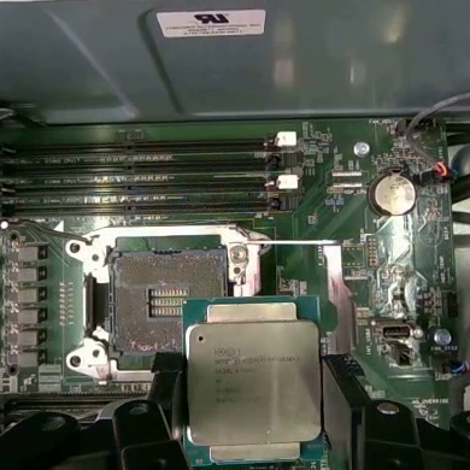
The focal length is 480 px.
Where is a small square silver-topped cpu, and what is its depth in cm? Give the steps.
Position in the image: (256, 379)
Opposite edges: (252, 322), (256, 444)
Apparent size = √((256 − 252)² + (444 − 322)²) = 122 px
Real size ≈ 3.8 cm
Depth = focal length × real size / apparent size = 480 × 3.8 / 122 = 15.0 cm
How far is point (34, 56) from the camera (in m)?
0.16
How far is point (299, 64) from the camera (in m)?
0.17
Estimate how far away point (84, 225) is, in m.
0.24
